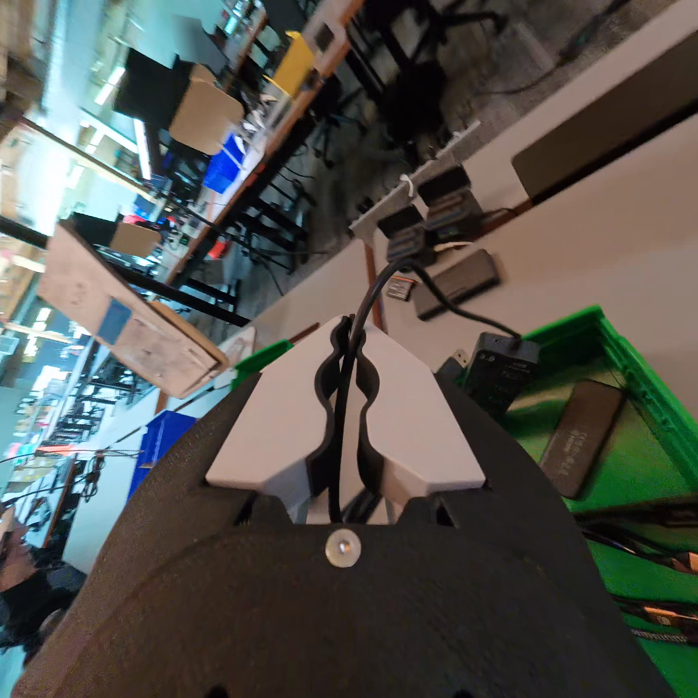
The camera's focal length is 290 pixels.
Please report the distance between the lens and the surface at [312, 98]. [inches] The depth is 50.6 inches.
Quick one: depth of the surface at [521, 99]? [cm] Around 139.0 centimeters.
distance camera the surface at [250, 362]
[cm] 66.2 centimeters, roughly.
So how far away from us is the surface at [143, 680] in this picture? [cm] It's 3.7 centimeters away.
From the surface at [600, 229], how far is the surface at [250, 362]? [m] 0.634 meters or so.
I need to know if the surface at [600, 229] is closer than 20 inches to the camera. Yes
